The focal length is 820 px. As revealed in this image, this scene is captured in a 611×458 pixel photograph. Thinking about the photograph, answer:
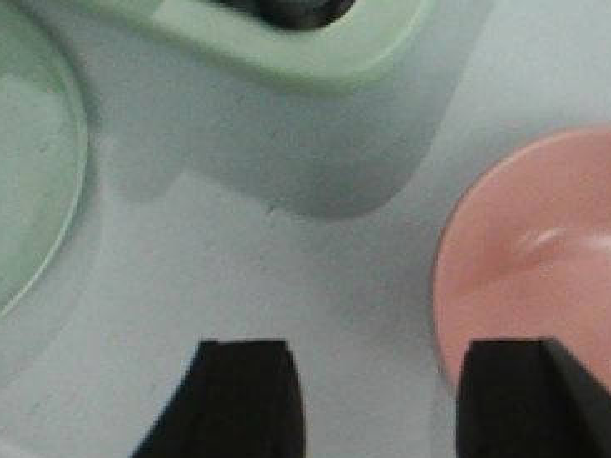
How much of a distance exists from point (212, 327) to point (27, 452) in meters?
0.087

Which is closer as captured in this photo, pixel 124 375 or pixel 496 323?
pixel 496 323

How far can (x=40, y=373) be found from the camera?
13.91 inches

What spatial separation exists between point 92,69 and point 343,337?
0.169m

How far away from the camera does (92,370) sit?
0.352 metres

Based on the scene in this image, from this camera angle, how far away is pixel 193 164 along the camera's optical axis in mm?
369

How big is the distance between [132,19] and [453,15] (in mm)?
147

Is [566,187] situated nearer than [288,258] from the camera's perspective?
Yes

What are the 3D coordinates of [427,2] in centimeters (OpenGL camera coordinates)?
(4.8, 8.9, -31.5)

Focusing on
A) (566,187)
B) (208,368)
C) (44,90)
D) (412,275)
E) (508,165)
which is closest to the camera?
(208,368)

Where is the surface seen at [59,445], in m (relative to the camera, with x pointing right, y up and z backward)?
(-0.099, -0.087, -0.346)

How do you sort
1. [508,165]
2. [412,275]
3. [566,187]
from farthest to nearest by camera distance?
1. [412,275]
2. [566,187]
3. [508,165]

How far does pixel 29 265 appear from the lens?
14.03 inches

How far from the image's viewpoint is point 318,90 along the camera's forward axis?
12.71 inches

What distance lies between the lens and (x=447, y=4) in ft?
1.236

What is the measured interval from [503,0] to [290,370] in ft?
1.006

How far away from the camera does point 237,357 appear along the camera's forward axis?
111 mm

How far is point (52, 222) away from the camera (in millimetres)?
360

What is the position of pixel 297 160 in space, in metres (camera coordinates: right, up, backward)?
(-0.004, 0.030, -0.365)

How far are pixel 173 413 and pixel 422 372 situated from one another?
0.826 ft

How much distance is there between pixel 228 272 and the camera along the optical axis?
35.6cm

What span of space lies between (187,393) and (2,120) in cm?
30.5

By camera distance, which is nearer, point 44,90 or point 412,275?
point 412,275
